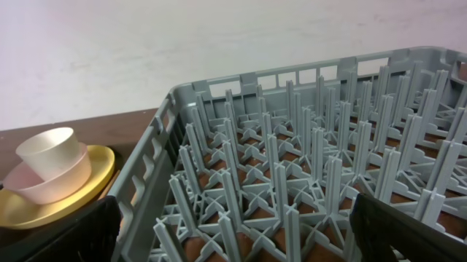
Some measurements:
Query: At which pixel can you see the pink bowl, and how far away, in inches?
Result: x=44, y=185, 13 inches
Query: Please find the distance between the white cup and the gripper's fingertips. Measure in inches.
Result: 14
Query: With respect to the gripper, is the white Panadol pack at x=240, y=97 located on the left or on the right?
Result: No white Panadol pack in this image
